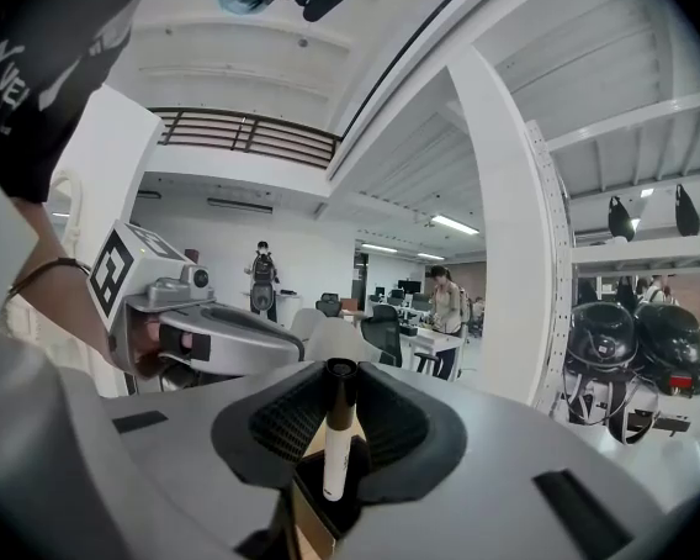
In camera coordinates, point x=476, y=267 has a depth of four hundred ninety-six centimetres.
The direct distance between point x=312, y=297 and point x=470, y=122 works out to three hundred eighty-four centimetres.
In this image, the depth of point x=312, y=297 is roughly four hundred two centimetres.
